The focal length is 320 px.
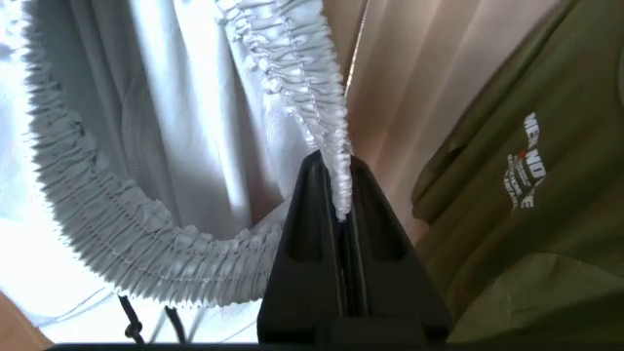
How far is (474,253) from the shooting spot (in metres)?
0.468

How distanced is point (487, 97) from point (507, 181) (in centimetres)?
20.3

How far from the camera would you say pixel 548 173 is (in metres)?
0.374

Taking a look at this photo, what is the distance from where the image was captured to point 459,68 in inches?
22.94

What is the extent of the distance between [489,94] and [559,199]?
0.969 feet

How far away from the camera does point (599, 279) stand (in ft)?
0.855

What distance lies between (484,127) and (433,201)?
7.92 inches

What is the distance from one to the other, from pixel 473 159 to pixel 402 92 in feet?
0.661

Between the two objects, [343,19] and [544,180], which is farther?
[343,19]

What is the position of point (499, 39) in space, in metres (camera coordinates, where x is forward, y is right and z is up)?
(0.527, 0.312, 0.228)

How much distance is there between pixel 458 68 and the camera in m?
0.583

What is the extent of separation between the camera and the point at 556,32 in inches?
17.57

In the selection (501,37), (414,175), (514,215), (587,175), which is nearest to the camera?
(587,175)

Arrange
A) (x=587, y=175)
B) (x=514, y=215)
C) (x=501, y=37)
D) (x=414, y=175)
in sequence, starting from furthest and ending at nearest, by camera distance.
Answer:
1. (x=414, y=175)
2. (x=501, y=37)
3. (x=514, y=215)
4. (x=587, y=175)

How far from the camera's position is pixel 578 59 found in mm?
383

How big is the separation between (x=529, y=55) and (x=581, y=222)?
0.327m

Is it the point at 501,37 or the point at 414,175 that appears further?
the point at 414,175

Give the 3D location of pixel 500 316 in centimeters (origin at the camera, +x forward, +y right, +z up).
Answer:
(35.0, 20.8, -15.3)

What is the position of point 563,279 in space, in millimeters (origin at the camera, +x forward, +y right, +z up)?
(289, 228, -93)

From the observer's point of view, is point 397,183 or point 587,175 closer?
point 587,175

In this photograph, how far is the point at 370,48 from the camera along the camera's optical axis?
2.127 feet

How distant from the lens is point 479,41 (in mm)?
538

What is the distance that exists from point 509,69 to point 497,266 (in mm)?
339
